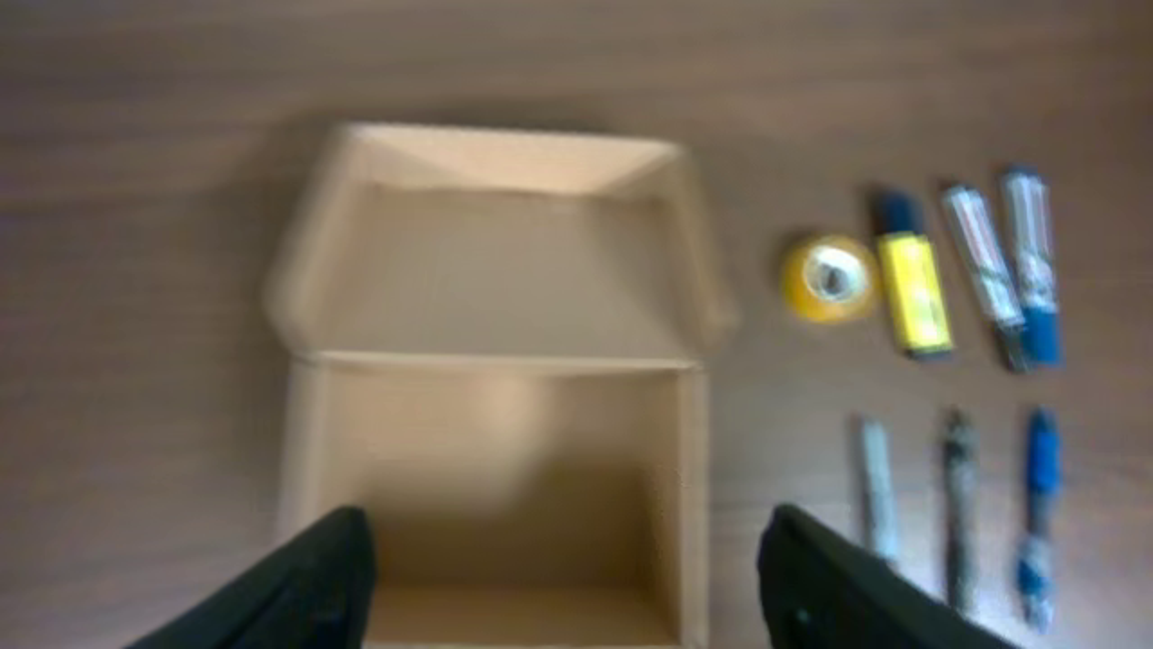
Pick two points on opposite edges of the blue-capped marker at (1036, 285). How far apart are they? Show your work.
Physical size ≈ 14.1 cm
Opposite edges: (1023, 168), (1046, 364)
Size in pixels = √((1046 - 1023)² + (364 - 168)²) = 197 px
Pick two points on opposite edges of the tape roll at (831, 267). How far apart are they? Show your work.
Physical size ≈ 5.7 cm
Opposite edges: (829, 237), (829, 321)
Size in pixels = 321 - 237 = 84 px
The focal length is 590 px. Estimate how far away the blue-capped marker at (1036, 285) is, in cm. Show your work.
Distance from the camera = focal length · physical size / size in pixels = 590 · 14.1 / 197 = 42.2 cm
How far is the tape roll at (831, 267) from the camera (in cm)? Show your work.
Distance from the camera = focal length · physical size / size in pixels = 590 · 5.7 / 84 = 40.0 cm
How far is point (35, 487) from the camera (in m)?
0.357
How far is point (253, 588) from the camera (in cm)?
6.6
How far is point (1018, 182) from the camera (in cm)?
41.8
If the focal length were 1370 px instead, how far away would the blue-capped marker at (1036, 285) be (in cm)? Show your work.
Distance from the camera = focal length · physical size / size in pixels = 1370 · 14.1 / 197 = 98.1 cm
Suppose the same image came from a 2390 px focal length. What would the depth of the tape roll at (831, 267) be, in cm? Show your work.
Distance from the camera = focal length · physical size / size in pixels = 2390 · 5.7 / 84 = 162.2 cm
